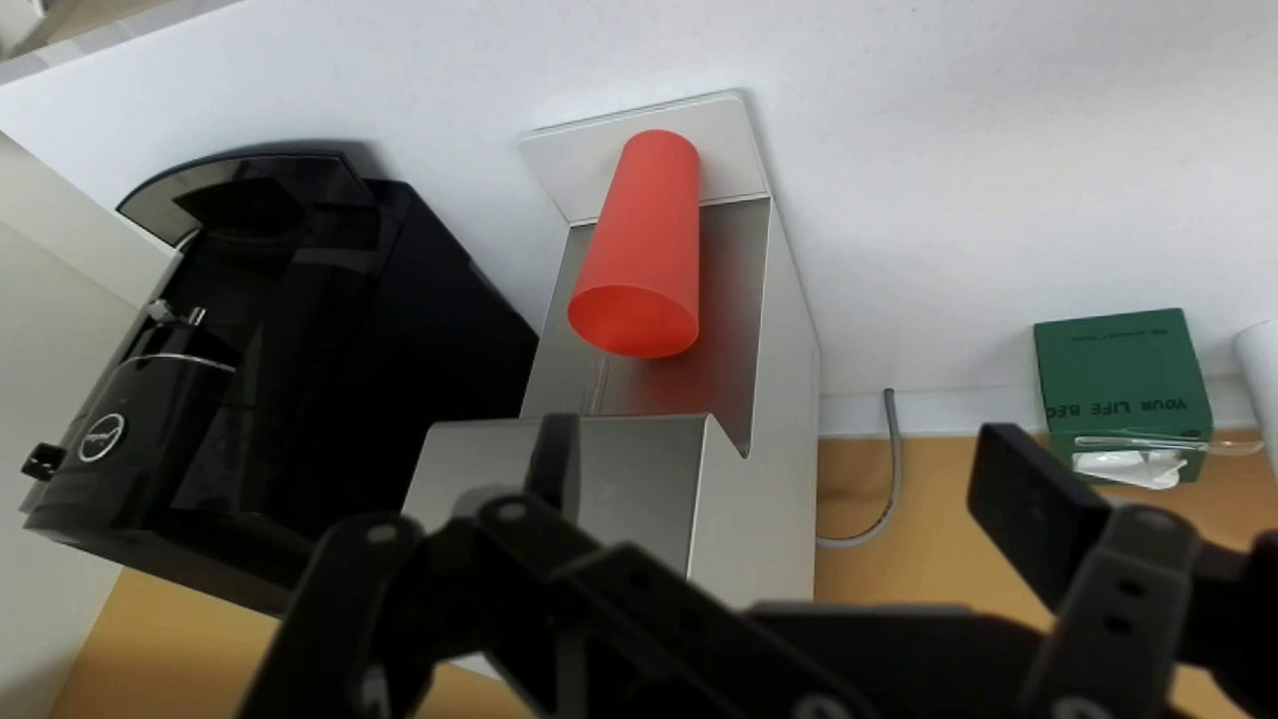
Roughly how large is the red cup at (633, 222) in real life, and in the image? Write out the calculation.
True size ≈ 16.5 cm
Edge pixels: (632, 355), (635, 135)
Size in pixels = √((635 − 632)² + (355 − 135)²) = 220 px
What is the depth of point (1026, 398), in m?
0.776
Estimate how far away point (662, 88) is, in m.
0.524
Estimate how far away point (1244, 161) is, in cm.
50.7
